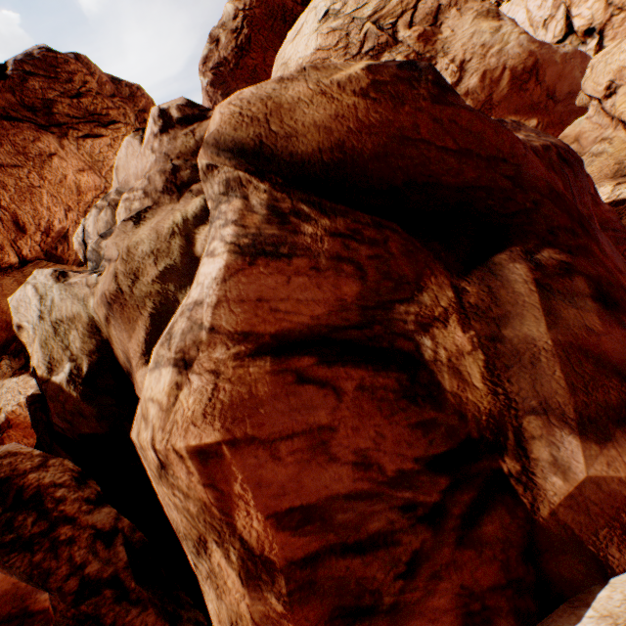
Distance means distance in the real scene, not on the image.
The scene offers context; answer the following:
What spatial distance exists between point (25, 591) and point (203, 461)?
129 inches

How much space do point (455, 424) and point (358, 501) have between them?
1.78 metres

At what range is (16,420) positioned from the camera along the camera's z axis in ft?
56.0

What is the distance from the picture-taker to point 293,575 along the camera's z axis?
306 cm

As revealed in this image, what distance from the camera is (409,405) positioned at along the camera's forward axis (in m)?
4.32

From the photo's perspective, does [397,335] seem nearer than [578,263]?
Yes

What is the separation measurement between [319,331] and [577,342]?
3542mm

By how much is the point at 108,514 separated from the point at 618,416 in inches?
353

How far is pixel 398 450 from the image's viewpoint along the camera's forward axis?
12.7ft

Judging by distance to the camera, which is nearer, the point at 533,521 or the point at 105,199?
the point at 533,521

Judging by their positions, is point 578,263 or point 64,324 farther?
point 64,324

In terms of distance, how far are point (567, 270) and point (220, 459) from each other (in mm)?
5536

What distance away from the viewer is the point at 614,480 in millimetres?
3734

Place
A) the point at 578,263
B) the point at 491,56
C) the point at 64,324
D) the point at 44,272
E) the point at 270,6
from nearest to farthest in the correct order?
1. the point at 578,263
2. the point at 64,324
3. the point at 44,272
4. the point at 491,56
5. the point at 270,6

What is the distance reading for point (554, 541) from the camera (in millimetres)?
3850

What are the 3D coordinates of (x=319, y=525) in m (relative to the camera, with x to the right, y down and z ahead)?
(0.07, 2.19, 3.22)

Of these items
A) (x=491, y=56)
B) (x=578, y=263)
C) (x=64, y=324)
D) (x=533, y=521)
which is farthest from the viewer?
(x=491, y=56)

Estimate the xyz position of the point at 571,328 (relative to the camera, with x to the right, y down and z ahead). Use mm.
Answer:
(3613, 212, 4371)

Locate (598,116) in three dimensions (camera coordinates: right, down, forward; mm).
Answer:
(16724, -11503, 18359)

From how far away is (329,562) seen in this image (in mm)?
3236

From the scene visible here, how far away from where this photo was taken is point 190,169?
748 centimetres

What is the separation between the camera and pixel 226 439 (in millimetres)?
3066

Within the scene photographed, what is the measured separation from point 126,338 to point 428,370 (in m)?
5.62
